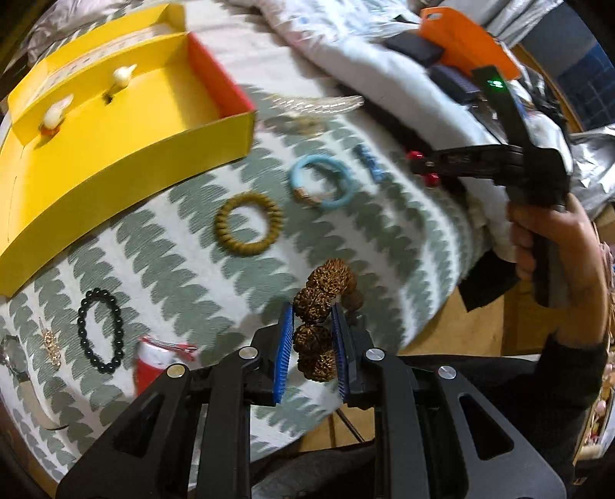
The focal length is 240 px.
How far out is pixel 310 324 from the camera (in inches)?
4.92

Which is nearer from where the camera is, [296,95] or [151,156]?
[151,156]

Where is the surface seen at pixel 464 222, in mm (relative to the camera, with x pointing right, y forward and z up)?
(249, 319, 45)

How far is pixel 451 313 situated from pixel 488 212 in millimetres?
803

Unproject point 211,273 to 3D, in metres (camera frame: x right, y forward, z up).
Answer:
(-0.080, 0.185, -0.019)

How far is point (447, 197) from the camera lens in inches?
12.61

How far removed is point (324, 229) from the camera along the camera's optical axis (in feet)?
0.741

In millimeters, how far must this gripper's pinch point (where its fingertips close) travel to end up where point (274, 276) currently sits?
76

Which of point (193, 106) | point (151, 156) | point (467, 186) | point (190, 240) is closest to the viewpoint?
point (151, 156)

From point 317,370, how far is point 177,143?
178mm

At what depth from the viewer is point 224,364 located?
7.0 centimetres

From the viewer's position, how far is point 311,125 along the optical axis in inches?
10.06

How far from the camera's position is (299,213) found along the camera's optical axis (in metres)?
0.221

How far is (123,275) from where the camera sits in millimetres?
160

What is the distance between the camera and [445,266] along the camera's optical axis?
0.282m

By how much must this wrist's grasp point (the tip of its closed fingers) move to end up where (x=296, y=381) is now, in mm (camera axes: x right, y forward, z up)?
(-10, 52, -78)

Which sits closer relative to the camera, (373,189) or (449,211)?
(373,189)

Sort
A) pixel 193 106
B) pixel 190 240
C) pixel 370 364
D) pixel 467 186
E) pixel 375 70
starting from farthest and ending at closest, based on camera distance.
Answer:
pixel 467 186 > pixel 375 70 > pixel 193 106 > pixel 190 240 > pixel 370 364

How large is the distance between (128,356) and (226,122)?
0.681 ft

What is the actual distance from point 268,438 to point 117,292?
0.610 ft

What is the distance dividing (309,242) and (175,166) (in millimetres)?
136

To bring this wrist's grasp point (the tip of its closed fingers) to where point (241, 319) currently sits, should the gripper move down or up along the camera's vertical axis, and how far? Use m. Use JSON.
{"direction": "down", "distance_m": 0.022}

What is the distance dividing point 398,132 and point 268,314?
13.11 inches

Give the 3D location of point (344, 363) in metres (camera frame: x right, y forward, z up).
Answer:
(0.012, 0.075, -0.039)

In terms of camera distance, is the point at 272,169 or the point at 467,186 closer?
the point at 272,169

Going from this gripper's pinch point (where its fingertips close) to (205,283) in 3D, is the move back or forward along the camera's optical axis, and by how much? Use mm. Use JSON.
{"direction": "forward", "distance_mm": 51}

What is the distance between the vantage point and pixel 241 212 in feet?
0.663
